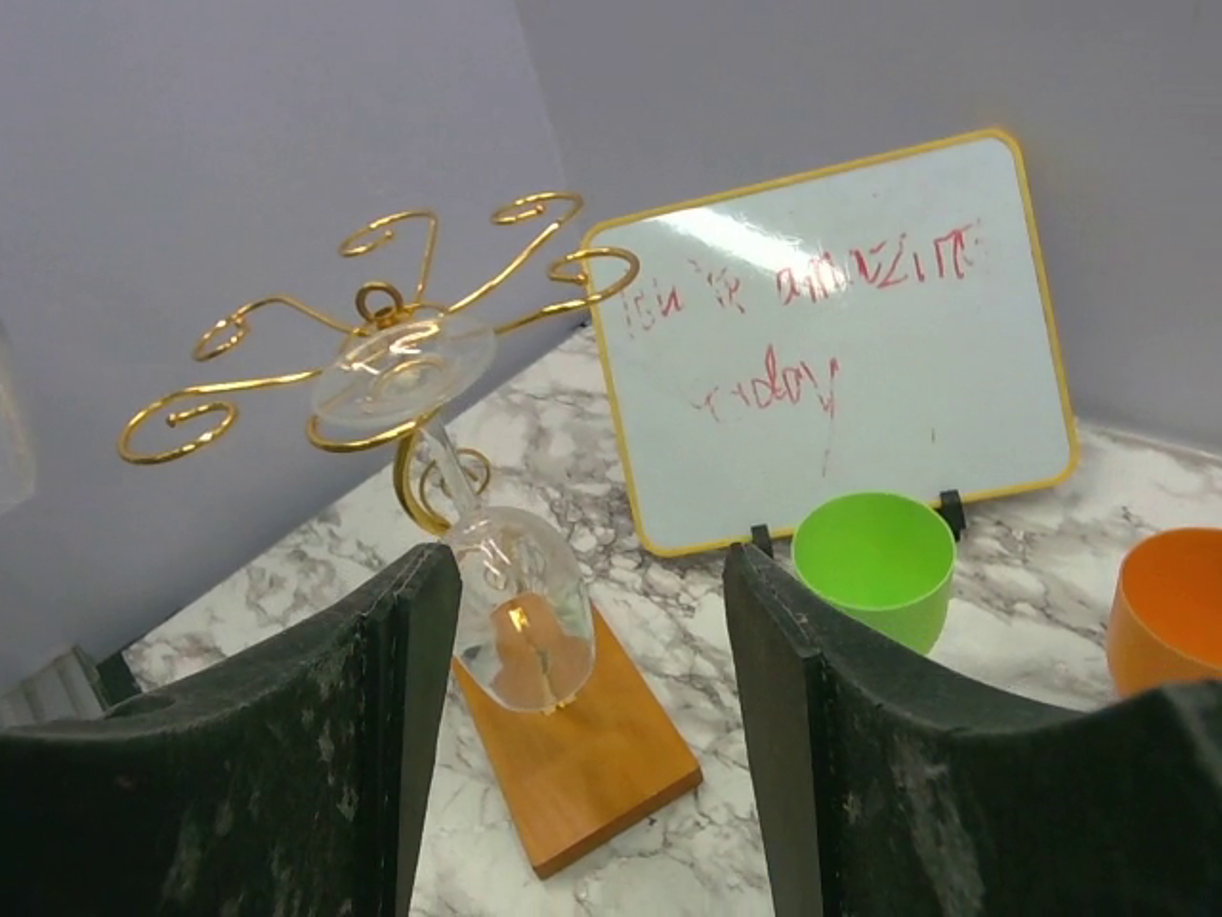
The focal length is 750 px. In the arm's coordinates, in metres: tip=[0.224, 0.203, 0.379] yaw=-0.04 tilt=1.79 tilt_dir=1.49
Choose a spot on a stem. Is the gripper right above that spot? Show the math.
Stem: at (443, 453)
Going straight down, the gripper lands: below the image
Error right in the image ≈ -0.076 m
Error up in the image ≈ 0.131 m
Image right, in the arm's axes = (cos(yaw), sin(yaw)) = (cos(-0.04), sin(-0.04)) = (0.999, -0.040)
Image up, in the arm's axes = (-sin(yaw), cos(yaw)) = (0.040, 0.999)
Move = error right × image right + error up × image up = -0.076 × (0.999, -0.040) + 0.131 × (0.040, 0.999) = (-0.071, 0.134) m
Goal = tip + move = (0.224, 0.203) + (-0.071, 0.134) = (0.153, 0.337) m
Distance to move = √((-0.071)² + 0.134²) = 0.152 m
Lined up (within 0.02 m)? 0.152 ≥ 0.02, so no
